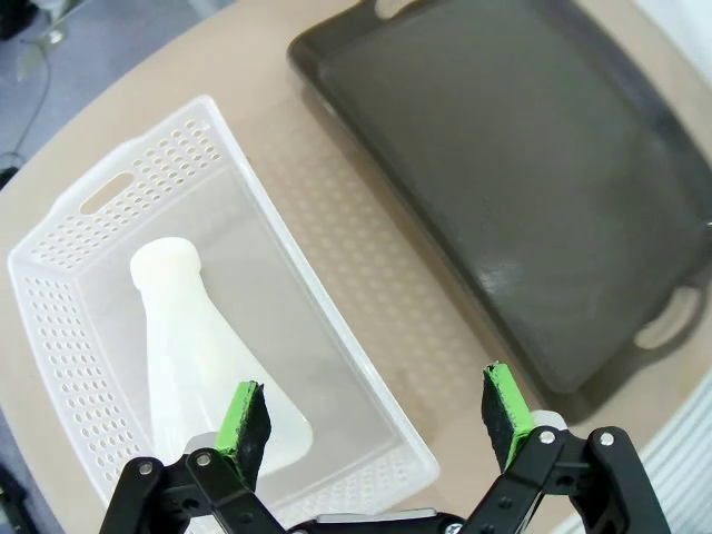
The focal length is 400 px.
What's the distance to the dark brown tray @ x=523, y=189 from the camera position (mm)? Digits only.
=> 296
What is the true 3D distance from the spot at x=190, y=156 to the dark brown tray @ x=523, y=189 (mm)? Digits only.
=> 260
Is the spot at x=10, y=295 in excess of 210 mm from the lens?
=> Yes
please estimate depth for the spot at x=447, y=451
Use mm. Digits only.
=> 274
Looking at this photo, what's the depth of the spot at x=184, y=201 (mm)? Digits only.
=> 312
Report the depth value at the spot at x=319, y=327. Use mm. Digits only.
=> 292
